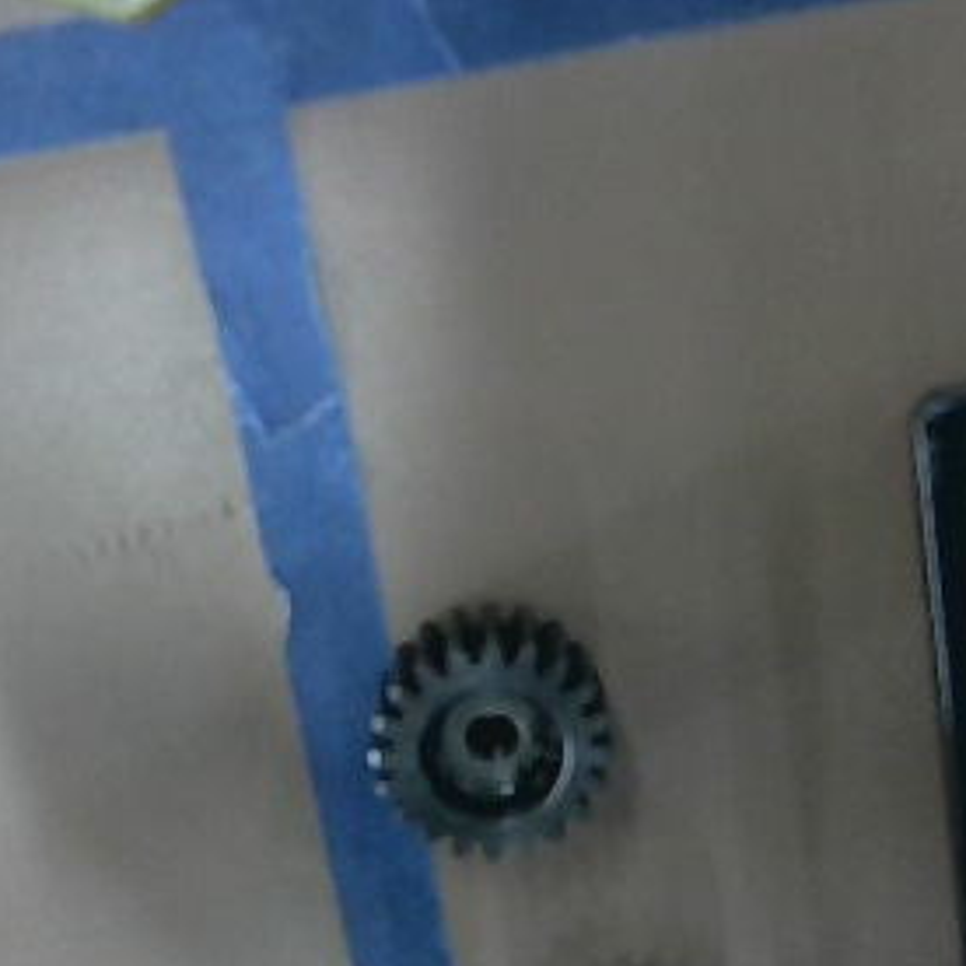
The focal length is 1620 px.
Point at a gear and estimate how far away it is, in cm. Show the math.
Pixel: (491, 729)
Edge pixels: (490, 610), (490, 852)
Apparent size = 852 - 610 = 242 px
Actual size ≈ 2.2 cm
Distance = focal length · actual size / apparent size = 1620 · 2.2 / 242 = 14.7 cm
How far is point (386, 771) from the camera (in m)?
0.15
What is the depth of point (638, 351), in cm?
14.5
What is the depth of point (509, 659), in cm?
14.4
